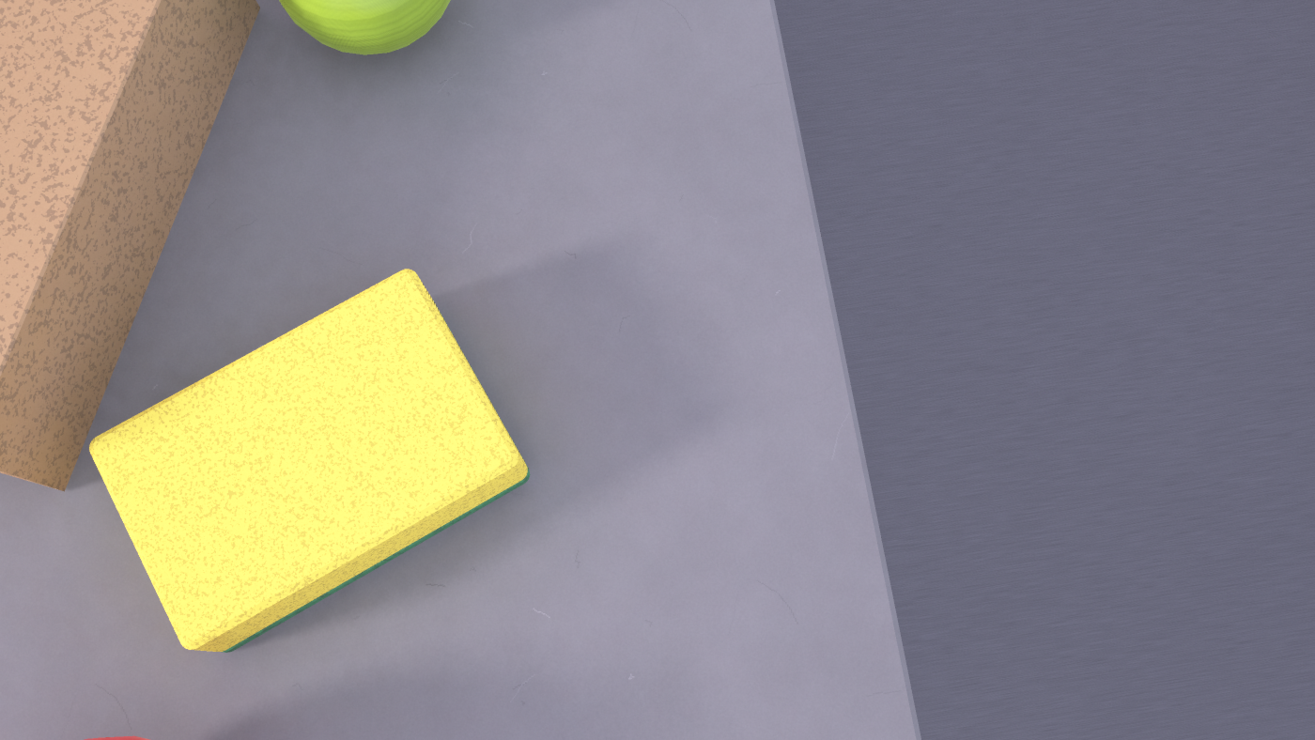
Which one's further back, the spot at <1197, 659> or the spot at <223, 476>? The spot at <1197, 659>.
Tell me the distance from the viewpoint to the spot at <274, 196>. Use cm. Round it. Don't use digits. Forty-three centimetres.
The sponge @ <306, 465> to the spot at <745, 626>, how far, in cm? Round it. Don't use digits. Fifteen centimetres.
Depth estimate for the spot at <745, 626>, please. Use cm. Round it. Don't use digits. Thirty-nine centimetres.
Distance from the spot at <481, 448> to the spot at <420, 427>, in cm? Round it. Don't use digits. Two centimetres.
